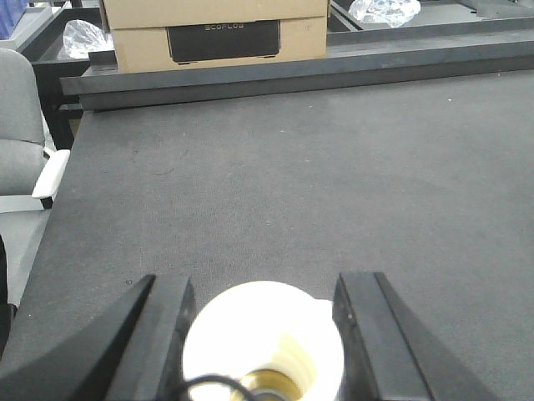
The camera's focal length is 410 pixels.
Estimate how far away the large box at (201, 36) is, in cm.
90.1
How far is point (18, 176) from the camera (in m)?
1.15
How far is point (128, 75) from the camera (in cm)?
89.7
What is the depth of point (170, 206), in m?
0.66
